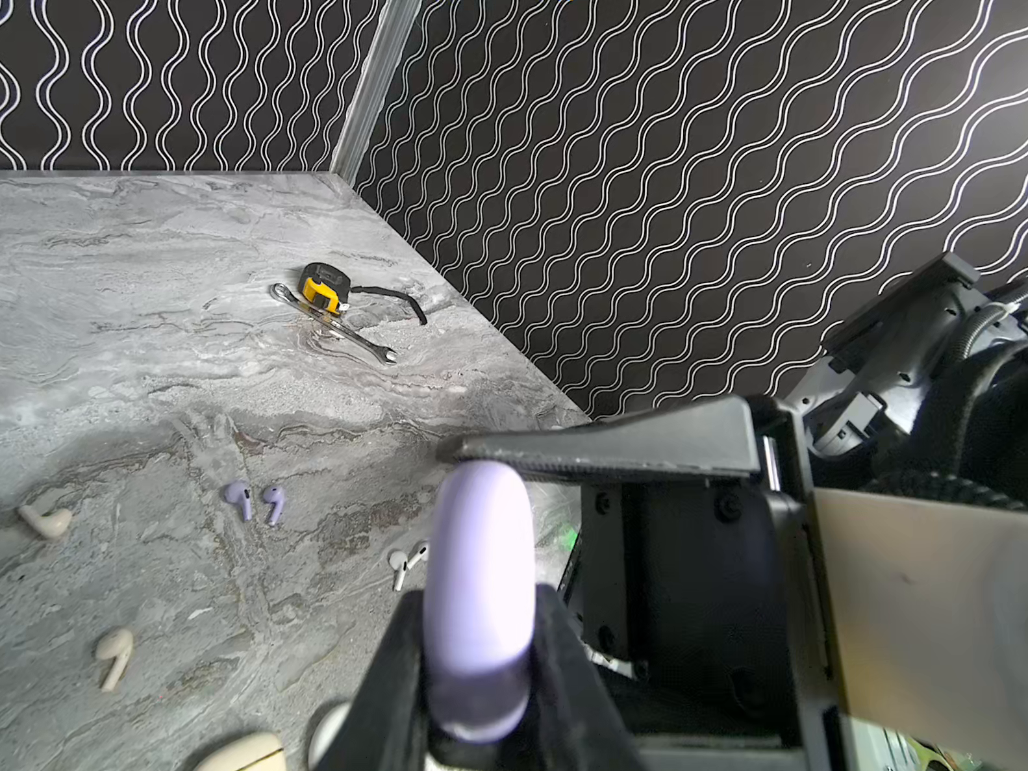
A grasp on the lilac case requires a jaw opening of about 0.020 meters.
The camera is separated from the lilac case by 0.082 meters.
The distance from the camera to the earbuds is 0.386 meters.
